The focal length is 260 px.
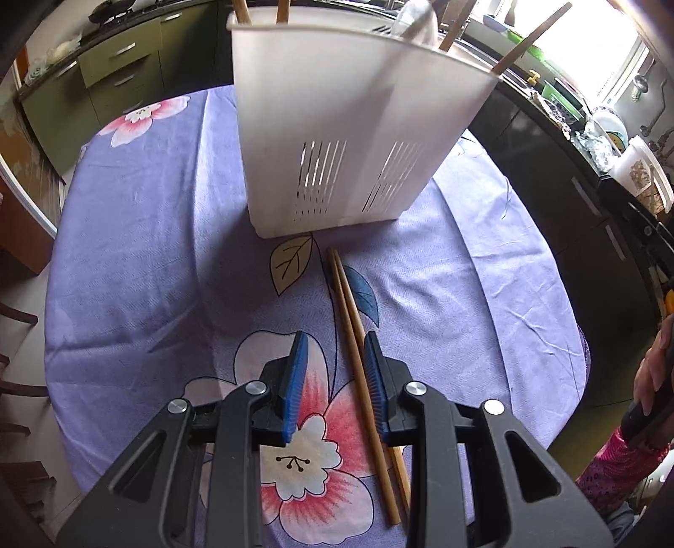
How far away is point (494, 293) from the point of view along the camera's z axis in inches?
8.68

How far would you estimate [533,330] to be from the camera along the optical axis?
215 millimetres

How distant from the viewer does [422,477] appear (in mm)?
44

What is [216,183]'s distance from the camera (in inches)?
8.25

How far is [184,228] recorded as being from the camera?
18.7cm

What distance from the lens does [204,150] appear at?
0.733 feet

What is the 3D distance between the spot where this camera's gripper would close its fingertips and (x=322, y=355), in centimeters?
4.5

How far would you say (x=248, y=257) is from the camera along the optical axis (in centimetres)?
18.8

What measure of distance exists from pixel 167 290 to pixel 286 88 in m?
0.159

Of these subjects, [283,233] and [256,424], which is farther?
[283,233]

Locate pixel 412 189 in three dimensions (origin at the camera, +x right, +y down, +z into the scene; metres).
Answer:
(0.060, -0.066, 0.186)

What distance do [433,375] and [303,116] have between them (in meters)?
0.190

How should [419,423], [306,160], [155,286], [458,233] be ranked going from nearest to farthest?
[419,423] → [306,160] → [155,286] → [458,233]

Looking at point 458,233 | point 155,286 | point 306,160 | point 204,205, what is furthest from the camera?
point 458,233

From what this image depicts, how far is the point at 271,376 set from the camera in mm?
90

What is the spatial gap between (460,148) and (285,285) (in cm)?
31.9

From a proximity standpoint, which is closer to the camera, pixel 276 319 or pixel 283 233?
pixel 276 319

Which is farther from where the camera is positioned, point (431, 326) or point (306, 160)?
point (431, 326)

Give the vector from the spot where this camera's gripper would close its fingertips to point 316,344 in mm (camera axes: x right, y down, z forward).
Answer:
(-12, 12, 43)

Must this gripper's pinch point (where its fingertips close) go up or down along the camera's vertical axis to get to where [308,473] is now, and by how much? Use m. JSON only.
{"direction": "down", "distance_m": 0.097}

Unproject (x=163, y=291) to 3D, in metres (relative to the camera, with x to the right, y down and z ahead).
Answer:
(-0.129, 0.012, 0.164)

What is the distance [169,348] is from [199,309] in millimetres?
37

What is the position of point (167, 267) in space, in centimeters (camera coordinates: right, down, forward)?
(-13.0, -0.7, 17.2)

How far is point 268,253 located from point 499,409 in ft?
0.577

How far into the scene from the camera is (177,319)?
159 mm

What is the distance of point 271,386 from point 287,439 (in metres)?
0.022

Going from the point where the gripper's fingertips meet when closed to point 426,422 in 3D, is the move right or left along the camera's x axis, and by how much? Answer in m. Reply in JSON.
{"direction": "right", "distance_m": 0.026}
